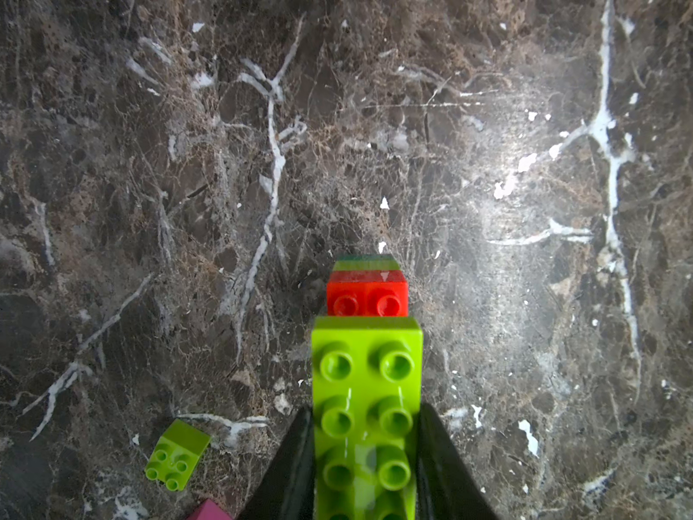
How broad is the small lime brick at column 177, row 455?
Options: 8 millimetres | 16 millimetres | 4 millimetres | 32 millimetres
32 millimetres
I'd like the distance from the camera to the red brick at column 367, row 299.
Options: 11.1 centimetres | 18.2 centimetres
11.1 centimetres
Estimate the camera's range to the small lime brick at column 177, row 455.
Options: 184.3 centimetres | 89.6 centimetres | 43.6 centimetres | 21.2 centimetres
21.2 centimetres
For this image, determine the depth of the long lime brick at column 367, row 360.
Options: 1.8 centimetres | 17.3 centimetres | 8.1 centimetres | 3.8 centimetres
8.1 centimetres
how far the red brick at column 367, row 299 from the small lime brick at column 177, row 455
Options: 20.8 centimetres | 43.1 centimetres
20.8 centimetres
